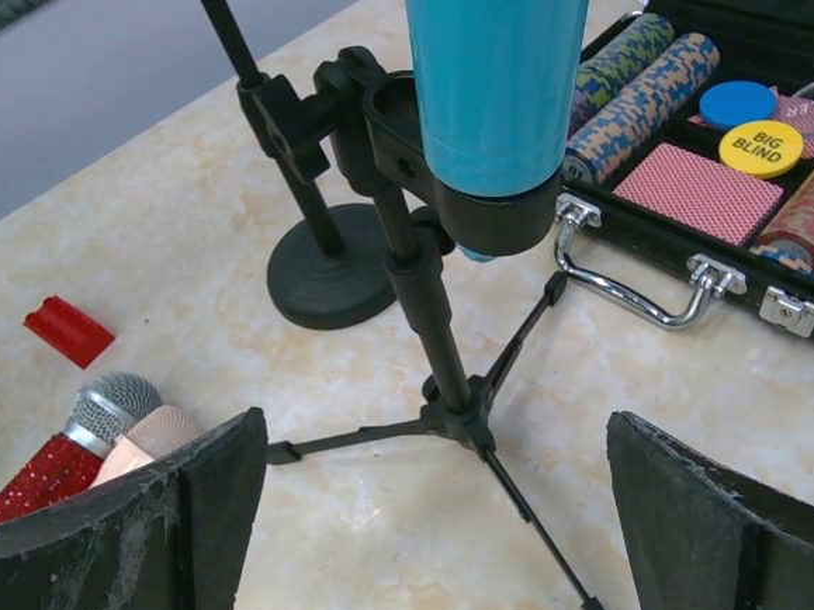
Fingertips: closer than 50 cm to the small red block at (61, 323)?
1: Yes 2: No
1
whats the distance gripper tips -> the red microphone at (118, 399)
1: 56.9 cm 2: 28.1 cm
2
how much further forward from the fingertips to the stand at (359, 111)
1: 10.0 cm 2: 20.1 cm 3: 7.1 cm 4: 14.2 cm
3
